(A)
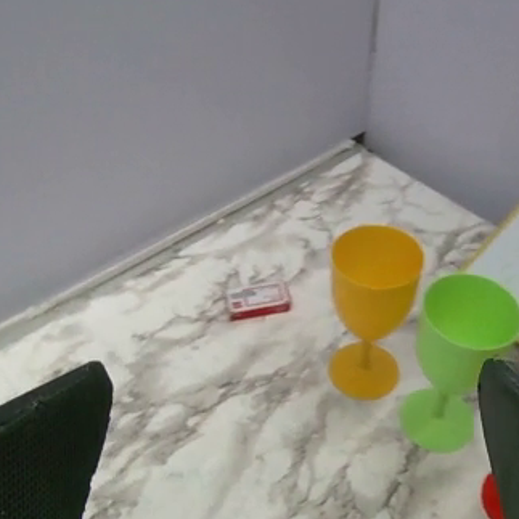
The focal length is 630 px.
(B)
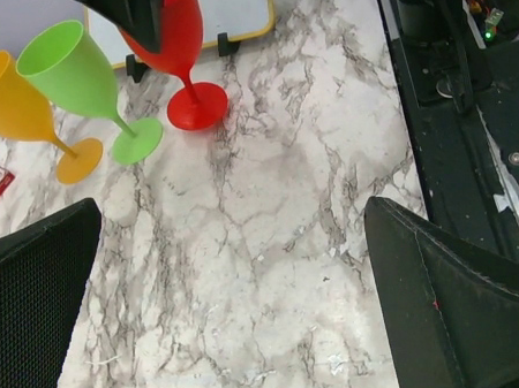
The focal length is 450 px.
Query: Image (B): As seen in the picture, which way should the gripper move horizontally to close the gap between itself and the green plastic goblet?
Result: left
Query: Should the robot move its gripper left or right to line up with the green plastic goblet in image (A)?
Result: right
